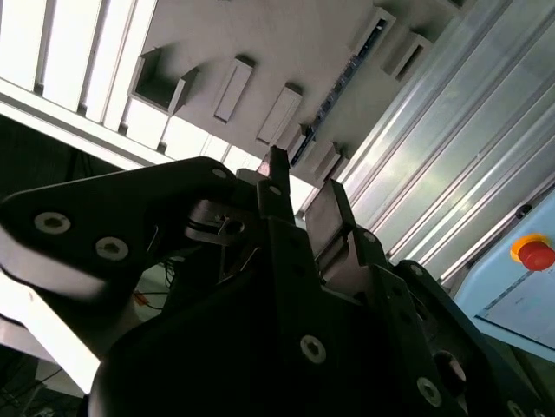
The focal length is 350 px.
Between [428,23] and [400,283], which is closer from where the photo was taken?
[400,283]

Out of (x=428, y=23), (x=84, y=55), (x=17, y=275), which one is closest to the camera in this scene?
(x=17, y=275)

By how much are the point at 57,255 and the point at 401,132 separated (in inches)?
12.31

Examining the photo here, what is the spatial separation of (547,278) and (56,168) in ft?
4.744

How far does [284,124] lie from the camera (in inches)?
12.04

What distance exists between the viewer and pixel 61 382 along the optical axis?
1.768m

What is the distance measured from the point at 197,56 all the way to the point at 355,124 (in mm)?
151

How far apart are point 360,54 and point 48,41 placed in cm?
26.4

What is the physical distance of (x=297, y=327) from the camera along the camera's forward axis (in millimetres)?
69

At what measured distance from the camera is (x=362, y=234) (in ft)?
0.416

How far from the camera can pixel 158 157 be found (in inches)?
13.66

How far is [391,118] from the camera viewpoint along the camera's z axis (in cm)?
31.5

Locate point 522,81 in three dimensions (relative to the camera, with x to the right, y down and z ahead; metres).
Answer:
(0.212, -0.107, 0.293)

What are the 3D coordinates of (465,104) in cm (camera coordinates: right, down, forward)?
(16.9, -9.0, 30.5)

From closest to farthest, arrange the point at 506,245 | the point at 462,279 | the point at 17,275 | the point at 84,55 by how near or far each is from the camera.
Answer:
the point at 17,275 → the point at 84,55 → the point at 506,245 → the point at 462,279

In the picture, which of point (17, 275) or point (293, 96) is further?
point (293, 96)

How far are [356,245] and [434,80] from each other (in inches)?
9.47

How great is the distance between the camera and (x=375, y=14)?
249 millimetres

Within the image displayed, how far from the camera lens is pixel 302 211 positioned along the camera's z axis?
37.8 centimetres

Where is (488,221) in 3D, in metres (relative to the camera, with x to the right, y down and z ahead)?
(0.230, 0.017, 0.370)

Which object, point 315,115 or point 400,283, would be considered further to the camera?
point 315,115

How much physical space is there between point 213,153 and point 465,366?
290 mm

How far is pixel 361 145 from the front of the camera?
13.04 inches
